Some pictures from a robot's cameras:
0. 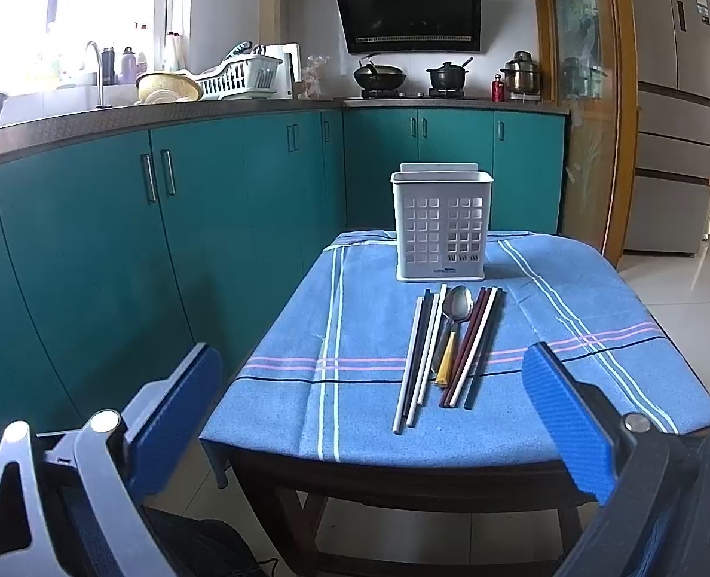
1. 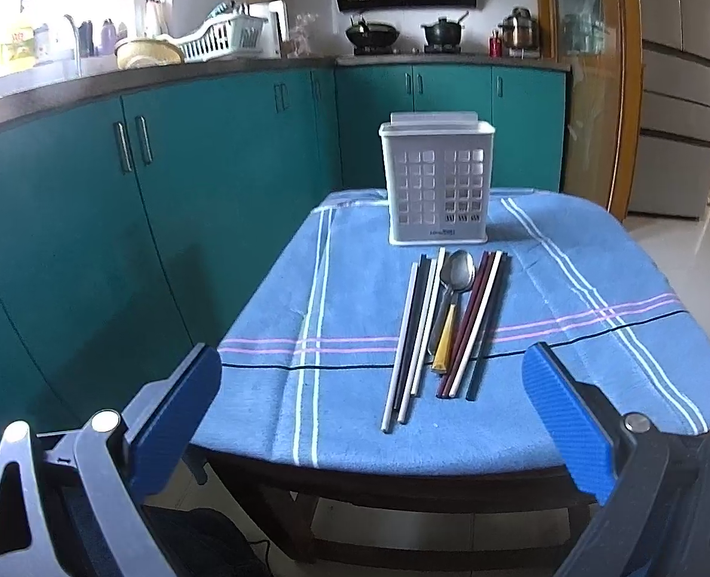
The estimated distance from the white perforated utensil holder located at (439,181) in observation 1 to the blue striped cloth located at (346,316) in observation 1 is 0.21 m.
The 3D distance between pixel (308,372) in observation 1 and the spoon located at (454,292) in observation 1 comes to 0.19 m.
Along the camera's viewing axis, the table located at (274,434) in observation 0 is 0.31 m out.
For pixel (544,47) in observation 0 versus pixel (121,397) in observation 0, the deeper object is pixel (544,47) in observation 0.
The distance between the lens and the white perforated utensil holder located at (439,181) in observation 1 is 0.45 m.
